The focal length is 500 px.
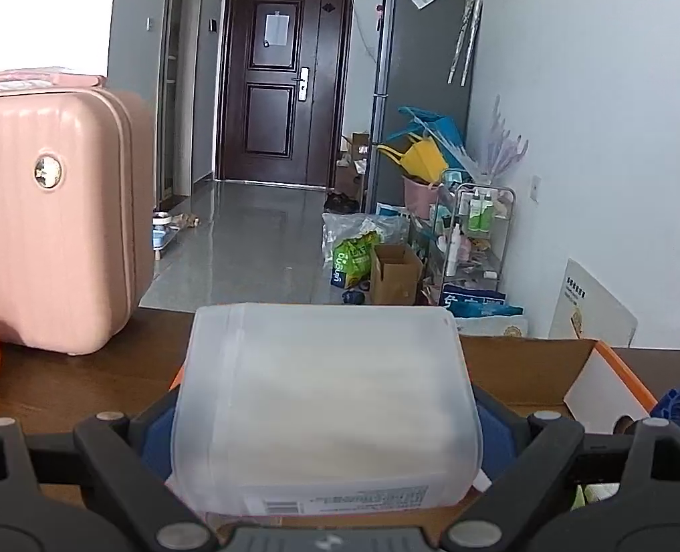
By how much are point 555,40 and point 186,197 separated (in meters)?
3.194

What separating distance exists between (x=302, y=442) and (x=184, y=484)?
1.26 inches

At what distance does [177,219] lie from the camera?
3079mm

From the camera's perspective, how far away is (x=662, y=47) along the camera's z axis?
0.918m

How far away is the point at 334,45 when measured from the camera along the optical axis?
14.032 ft

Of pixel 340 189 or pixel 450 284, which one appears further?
pixel 340 189

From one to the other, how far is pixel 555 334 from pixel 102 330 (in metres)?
1.357

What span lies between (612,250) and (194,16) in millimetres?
3622

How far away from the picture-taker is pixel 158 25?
9.440 ft

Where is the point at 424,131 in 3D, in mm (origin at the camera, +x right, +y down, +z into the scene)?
(453, -774, 2582)

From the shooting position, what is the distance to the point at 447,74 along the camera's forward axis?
2.743 meters

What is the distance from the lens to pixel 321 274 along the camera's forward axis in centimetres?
276.0

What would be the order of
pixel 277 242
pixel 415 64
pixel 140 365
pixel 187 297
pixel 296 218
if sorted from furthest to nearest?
pixel 296 218 → pixel 277 242 → pixel 415 64 → pixel 187 297 → pixel 140 365

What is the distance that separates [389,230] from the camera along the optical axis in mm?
2697

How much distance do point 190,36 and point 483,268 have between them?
118.97 inches

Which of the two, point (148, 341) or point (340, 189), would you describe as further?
point (340, 189)

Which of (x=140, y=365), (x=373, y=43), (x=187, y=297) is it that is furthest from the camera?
(x=373, y=43)

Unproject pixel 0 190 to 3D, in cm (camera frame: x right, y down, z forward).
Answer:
(-28.1, -7.0, 34.1)

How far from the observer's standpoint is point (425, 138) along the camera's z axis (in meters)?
2.550

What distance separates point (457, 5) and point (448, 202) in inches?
54.97

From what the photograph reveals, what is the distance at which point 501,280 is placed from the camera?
2.011 meters

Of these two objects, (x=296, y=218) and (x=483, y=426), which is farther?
(x=296, y=218)

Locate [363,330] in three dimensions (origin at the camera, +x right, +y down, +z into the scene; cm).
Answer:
(0.7, 1.6, 14.5)
